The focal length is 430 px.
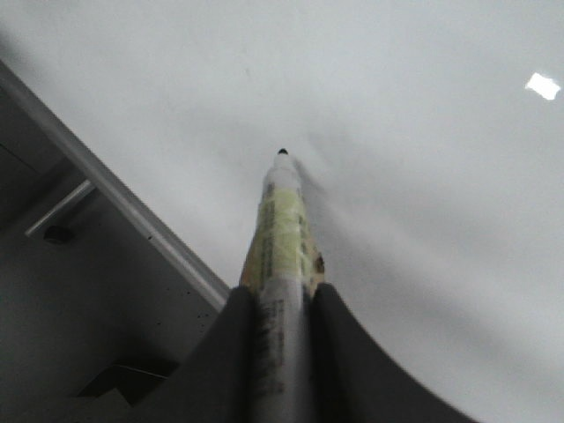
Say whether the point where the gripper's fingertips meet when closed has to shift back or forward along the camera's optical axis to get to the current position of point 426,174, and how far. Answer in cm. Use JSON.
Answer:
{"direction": "forward", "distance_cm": 5.6}

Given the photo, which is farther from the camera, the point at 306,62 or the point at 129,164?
the point at 129,164

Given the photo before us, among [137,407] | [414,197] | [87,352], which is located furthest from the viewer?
[87,352]

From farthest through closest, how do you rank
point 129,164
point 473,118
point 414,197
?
1. point 129,164
2. point 414,197
3. point 473,118

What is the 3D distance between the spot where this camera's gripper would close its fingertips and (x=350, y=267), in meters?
0.097

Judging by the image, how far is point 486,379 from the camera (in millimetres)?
185

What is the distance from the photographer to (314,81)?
0.190m

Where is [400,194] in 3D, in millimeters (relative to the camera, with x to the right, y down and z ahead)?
(49, -3, 182)

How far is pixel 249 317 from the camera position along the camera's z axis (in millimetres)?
97

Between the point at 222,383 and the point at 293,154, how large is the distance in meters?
0.148

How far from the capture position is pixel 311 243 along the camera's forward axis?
0.136 meters

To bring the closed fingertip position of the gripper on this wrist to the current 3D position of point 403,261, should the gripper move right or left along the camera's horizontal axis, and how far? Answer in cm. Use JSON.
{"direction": "right", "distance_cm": 5.1}

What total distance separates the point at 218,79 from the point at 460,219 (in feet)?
0.442

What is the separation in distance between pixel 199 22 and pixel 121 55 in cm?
6.9

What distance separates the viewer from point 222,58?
0.216 meters

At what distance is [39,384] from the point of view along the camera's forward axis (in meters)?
1.096

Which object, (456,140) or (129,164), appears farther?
(129,164)

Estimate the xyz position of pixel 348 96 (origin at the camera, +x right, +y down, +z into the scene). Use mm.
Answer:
(27, -45, 182)

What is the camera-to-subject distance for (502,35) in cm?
14.3

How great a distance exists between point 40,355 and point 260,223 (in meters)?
1.229

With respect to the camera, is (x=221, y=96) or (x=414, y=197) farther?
(x=221, y=96)

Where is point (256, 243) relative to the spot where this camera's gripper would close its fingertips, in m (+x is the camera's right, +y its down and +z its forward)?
(-0.010, -0.019, 0.017)

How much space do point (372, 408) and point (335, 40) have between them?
0.492 ft

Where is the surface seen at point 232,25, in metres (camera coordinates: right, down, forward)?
(-0.025, -0.084, 0.206)

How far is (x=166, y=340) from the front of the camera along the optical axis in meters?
1.108

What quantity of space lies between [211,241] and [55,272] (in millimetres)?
1122

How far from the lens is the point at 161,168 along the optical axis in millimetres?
270
